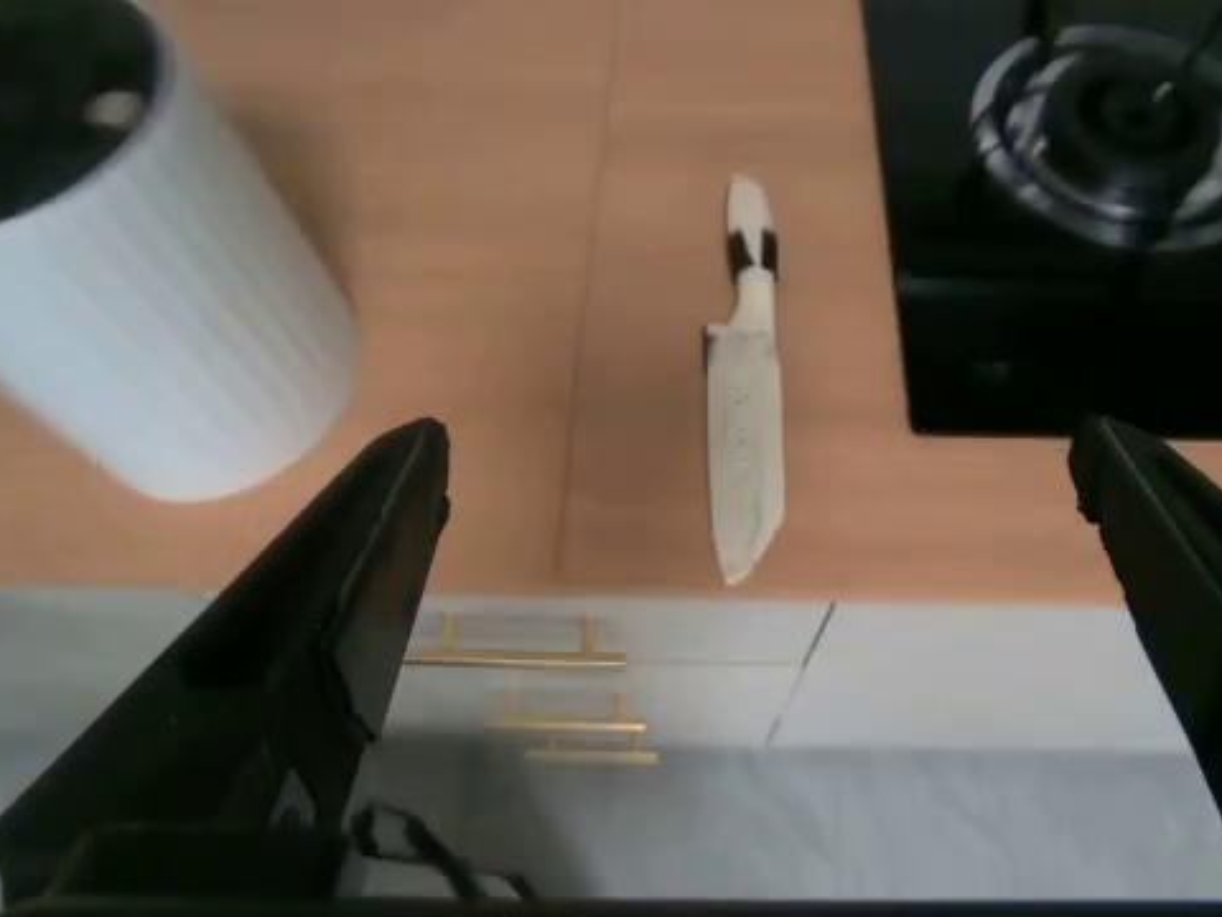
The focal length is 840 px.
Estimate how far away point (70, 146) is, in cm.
30.7
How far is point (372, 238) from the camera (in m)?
0.548
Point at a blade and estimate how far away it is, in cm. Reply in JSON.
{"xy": [744, 370], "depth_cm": 49.2}
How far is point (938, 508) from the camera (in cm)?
47.3
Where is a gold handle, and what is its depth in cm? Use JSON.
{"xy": [581, 661], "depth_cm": 56.7}
